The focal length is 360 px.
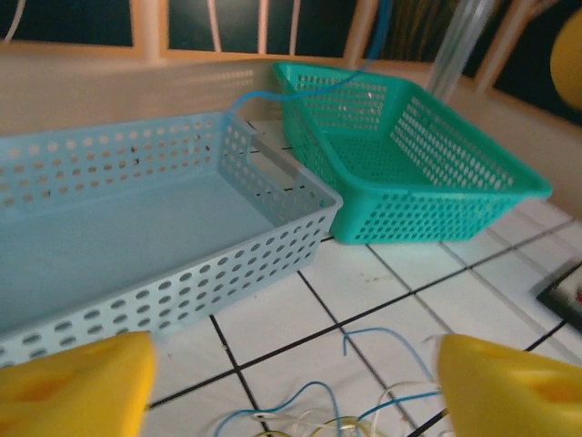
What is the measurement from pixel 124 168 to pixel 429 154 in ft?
1.418

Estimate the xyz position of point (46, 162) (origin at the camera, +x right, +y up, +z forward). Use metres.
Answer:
(-0.226, 0.054, 0.332)

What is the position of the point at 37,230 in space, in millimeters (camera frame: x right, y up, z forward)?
(-236, -10, 335)

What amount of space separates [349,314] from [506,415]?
10.75 inches

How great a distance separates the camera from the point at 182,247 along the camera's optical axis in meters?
0.356

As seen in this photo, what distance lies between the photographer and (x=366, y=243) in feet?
1.354

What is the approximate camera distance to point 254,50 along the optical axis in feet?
1.789

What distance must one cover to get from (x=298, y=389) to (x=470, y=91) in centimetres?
72.4

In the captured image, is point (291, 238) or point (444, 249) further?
point (444, 249)

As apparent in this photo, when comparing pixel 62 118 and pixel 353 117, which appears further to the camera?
pixel 353 117

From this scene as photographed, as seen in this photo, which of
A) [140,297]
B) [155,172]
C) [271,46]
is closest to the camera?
[140,297]

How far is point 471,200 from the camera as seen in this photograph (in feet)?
1.225

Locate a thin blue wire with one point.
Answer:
(284, 96)

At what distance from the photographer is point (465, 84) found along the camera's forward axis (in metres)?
0.754

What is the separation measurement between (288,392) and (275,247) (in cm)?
11.1

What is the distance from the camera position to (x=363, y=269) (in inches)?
15.26

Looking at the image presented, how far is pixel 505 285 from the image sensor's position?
0.413m

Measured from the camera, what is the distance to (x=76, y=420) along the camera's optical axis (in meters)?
0.063
